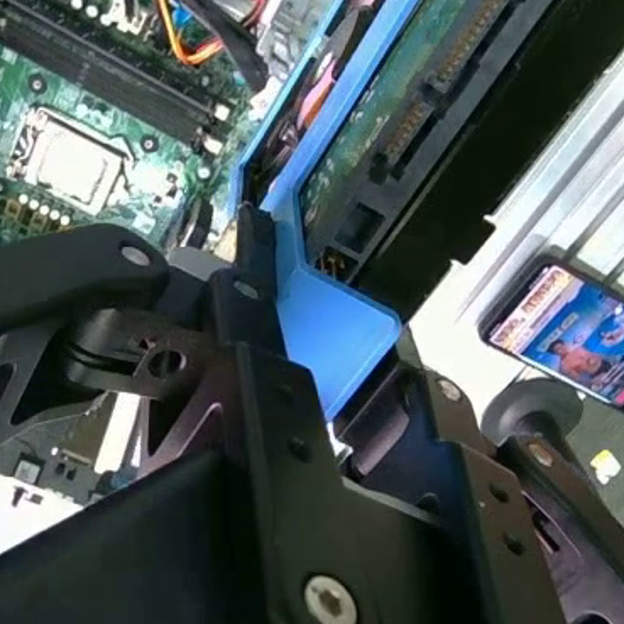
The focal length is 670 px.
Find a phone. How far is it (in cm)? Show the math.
Pixel: (558, 320)
Edges: (567, 382), (616, 293)
Apparent span = √((616 - 567)² + (382 - 293)²) = 102 px
Real span ≈ 7.8 cm
Depth = focal length · real span / apparent span = 670 · 7.8 / 102 = 51.2 cm
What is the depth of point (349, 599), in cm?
6.7
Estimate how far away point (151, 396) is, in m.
0.11
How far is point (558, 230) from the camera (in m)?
0.47
